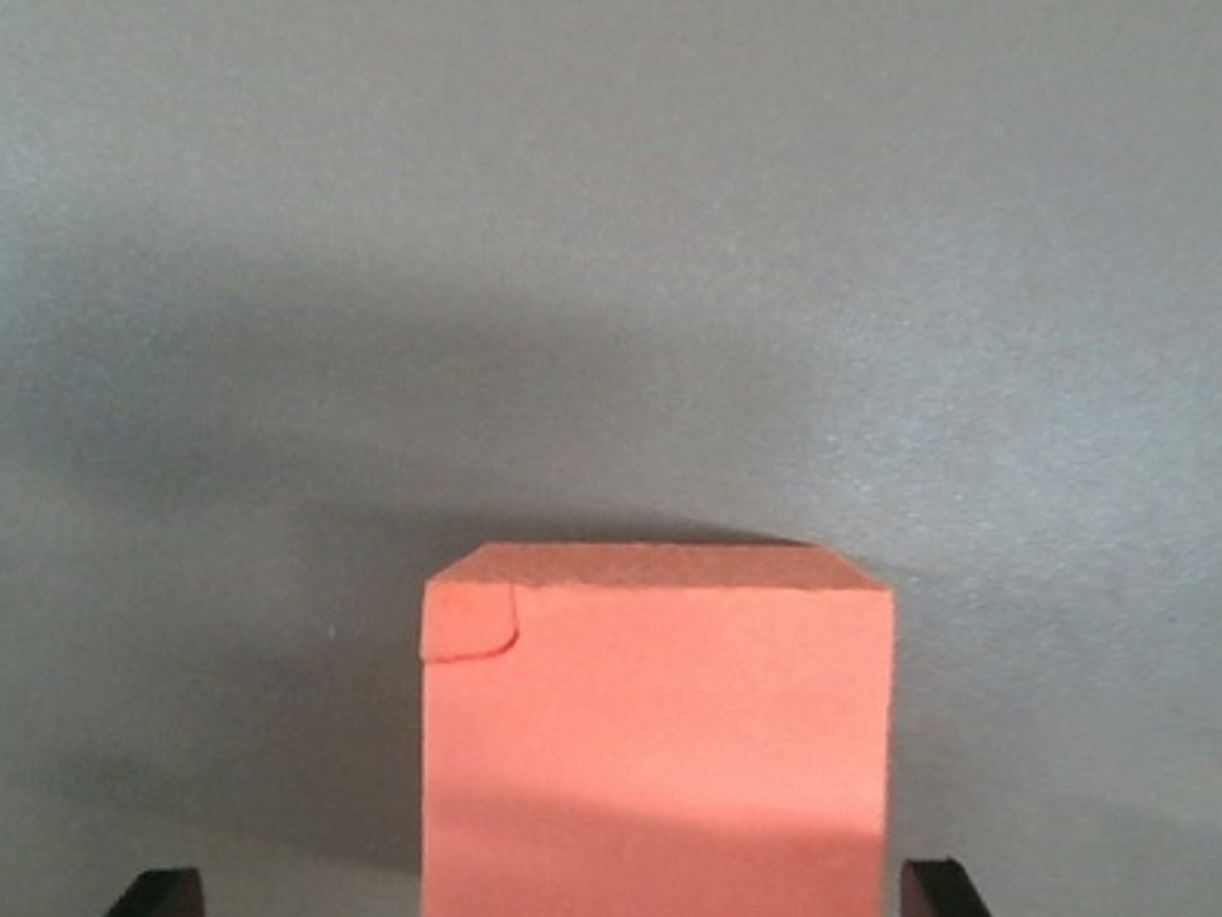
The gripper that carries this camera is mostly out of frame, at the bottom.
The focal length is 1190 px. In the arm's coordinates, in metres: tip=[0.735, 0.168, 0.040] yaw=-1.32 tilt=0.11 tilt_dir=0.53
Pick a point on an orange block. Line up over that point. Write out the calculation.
Orange block: at (661, 796)
Going straight down, the gripper lands at: (556, 878)
Gap right in the image ~ 0.014 m
Gap up in the image ~ 0.016 m
Image right, in the arm's axes = (cos(yaw), sin(yaw)) = (cos(-1.32), sin(-1.32)) = (0.248, -0.969)
Image up, in the arm's axes = (-sin(yaw), cos(yaw)) = (0.969, 0.248)
Move = gap right * image right + gap up * image up = 0.014 * (0.248, -0.969) + 0.016 * (0.969, 0.248) = (0.019, -0.010) m
Target = tip + move = (0.735, 0.168) + (0.019, -0.010) = (0.754, 0.158) m
Length of the move = sqrt(0.019**2 + (-0.010)**2) = 0.021 m
Lined up to begin with (within 0.02 m)? 0.021 >= 0.02, so no
